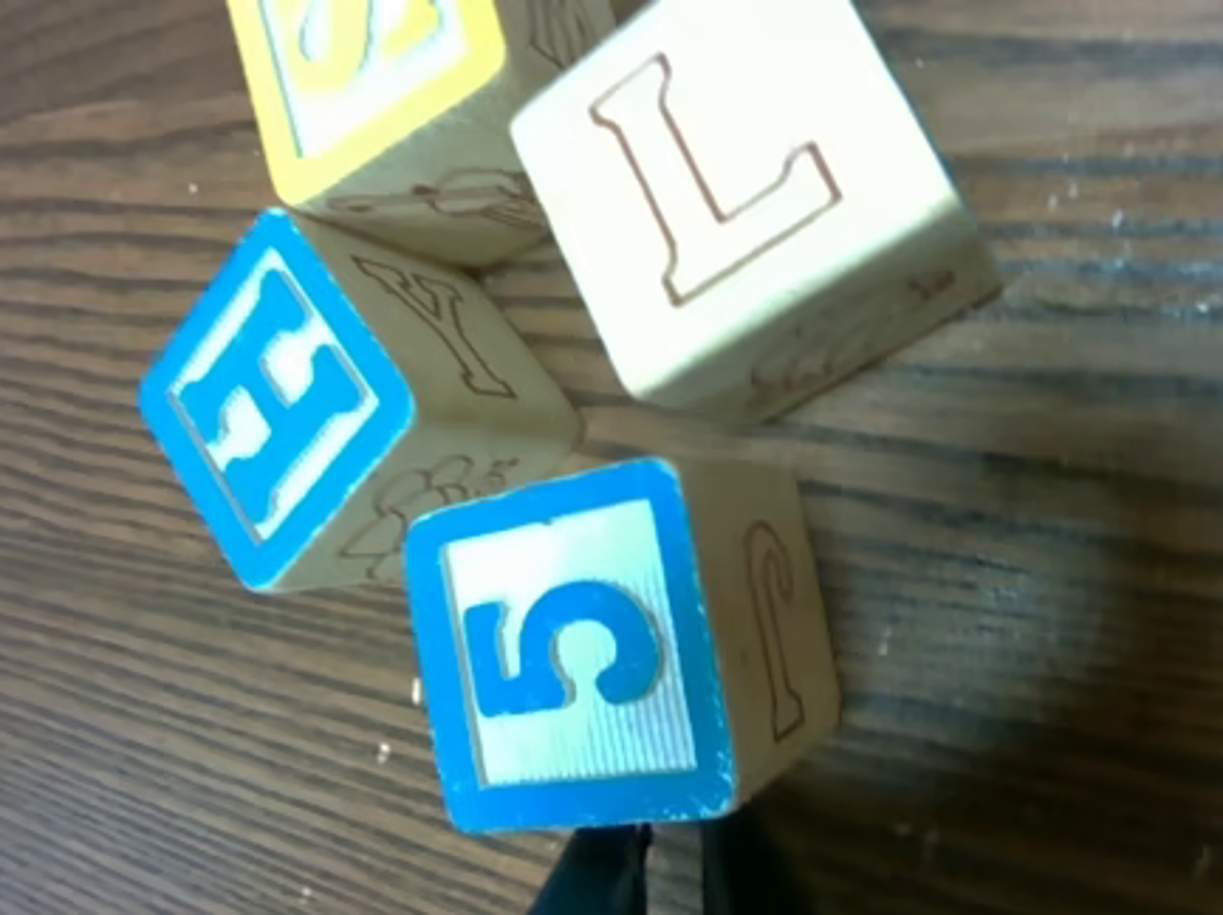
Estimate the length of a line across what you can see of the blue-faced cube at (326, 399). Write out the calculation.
True span ≈ 4.1 cm
Edge pixels: (191, 495), (482, 290)
Span in pixels = sqrt((482 - 191)^2 + (495 - 290)^2) = 356 px
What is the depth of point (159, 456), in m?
0.148
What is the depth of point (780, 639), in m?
0.087
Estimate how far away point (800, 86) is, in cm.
7.1
